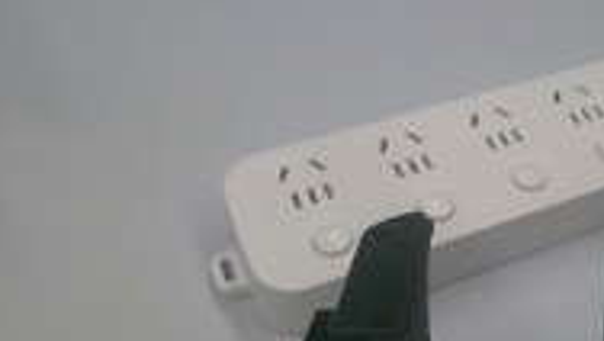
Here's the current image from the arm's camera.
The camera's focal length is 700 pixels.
- Less than 17 inches between the lens and pixel column 126, row 220? Answer in JSON.
- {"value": true}
- I need to know: is pixel column 316, row 1 over 7 inches from the camera? Answer in JSON.
- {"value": true}
- Estimate how far pixel column 101, row 197 lies from pixel column 11, row 88 in the physical scene. In inches, please. Answer in JSON.
- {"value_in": 3.3}
- Is the camera closer to pixel column 88, row 233 than to pixel column 11, row 88? Answer in JSON.
- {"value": true}
- Pixel column 101, row 197 is how far from the camera, in inches? Answer in JSON.
- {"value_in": 12.6}
- Work out how far pixel column 184, row 4 is from pixel column 88, row 233. In inches, please. Answer in JSON.
- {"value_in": 6.0}
